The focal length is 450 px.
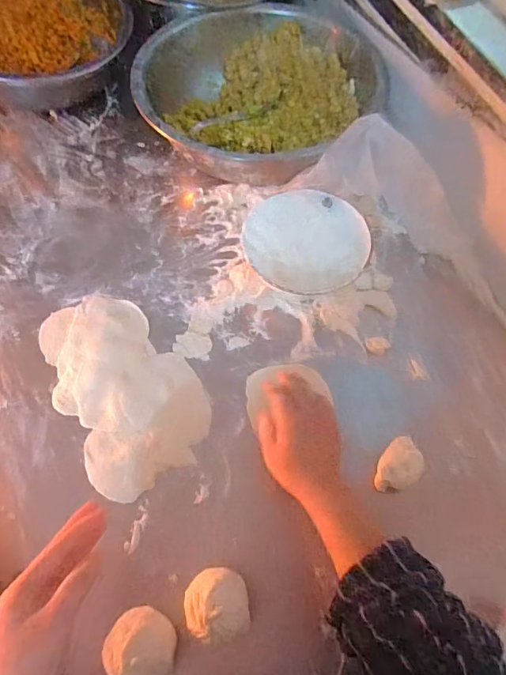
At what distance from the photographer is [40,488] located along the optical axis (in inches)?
20.78

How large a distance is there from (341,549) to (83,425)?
13.06 inches

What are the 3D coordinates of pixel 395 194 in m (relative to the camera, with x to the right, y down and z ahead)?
(0.216, -0.217, 0.684)

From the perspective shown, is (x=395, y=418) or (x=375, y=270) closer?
(x=395, y=418)

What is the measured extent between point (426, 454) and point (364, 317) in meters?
0.20

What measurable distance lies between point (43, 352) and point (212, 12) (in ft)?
2.12

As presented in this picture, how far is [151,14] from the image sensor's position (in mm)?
820

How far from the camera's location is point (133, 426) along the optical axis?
550 mm

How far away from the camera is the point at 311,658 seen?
45.5cm

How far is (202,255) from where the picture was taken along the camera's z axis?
68.4 centimetres

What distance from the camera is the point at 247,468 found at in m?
0.54

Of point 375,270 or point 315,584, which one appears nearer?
point 315,584

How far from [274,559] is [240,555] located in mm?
38

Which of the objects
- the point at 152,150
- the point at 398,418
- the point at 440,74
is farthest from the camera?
the point at 152,150

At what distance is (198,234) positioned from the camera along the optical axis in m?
0.70

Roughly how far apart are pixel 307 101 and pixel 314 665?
0.75 m

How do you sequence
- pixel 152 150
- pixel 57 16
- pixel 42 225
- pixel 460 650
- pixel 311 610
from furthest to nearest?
1. pixel 57 16
2. pixel 152 150
3. pixel 42 225
4. pixel 311 610
5. pixel 460 650

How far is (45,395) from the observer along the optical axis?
577 mm

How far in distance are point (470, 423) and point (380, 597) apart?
0.28 m

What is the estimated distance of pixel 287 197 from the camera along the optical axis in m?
0.66

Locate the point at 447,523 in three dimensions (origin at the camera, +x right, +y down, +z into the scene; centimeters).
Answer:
(22.2, 21.2, 51.5)

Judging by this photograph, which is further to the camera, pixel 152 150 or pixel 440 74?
pixel 152 150

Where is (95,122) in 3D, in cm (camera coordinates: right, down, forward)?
(-28.5, -38.9, 81.6)
